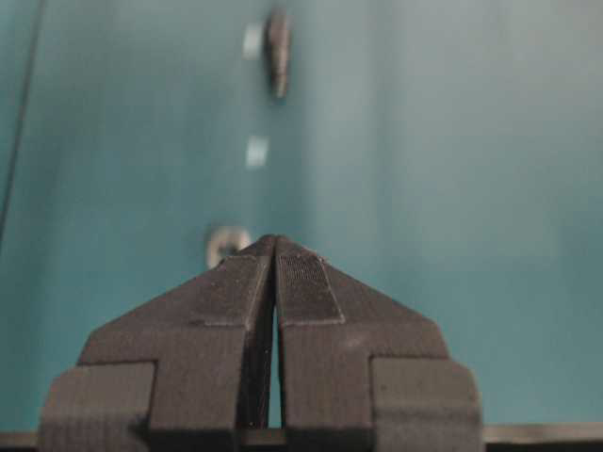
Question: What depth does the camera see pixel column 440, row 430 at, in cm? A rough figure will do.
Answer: It's about 9 cm away.

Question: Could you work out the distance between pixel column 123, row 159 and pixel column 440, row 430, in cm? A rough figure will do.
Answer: About 33 cm, straight-line.

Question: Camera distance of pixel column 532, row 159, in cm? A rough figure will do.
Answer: 40 cm from the camera.

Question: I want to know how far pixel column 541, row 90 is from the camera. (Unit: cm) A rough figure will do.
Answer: The camera is 42 cm from pixel column 541, row 90.

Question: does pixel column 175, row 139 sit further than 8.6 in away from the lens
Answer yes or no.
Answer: Yes.

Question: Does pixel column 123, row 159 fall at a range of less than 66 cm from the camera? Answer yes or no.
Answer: Yes.

